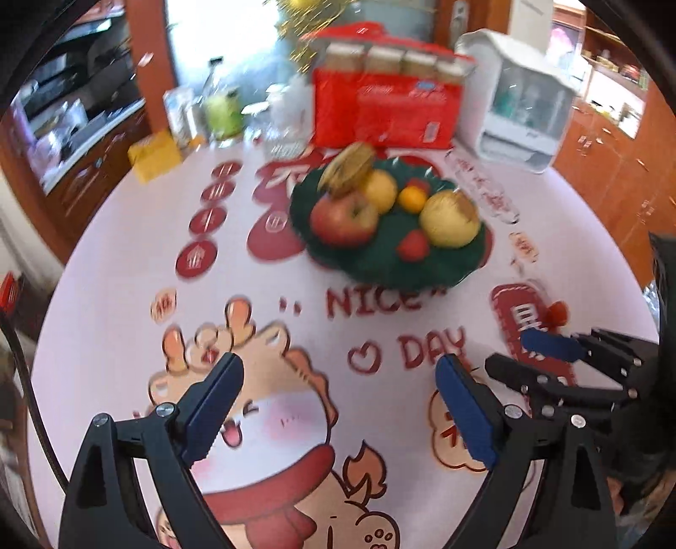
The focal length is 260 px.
Q1. which one is more distant pixel x=305, y=107 or pixel x=302, y=188
A1. pixel x=305, y=107

Q2. Give me the range from the camera to pixel x=213, y=481. Measure in cm. Number only.
A2. 14.6

Q3. Which is nearer to the camera, would you say: pixel x=170, y=371 or pixel x=469, y=412?
A3. pixel x=469, y=412

Q4. Pixel x=161, y=460 or pixel x=171, y=205: which one is farther away from the camera?
A4. pixel x=171, y=205

Q5. How far are pixel x=170, y=371 and pixel x=161, y=460 from each other (cm)? Number only.
A5. 18.5

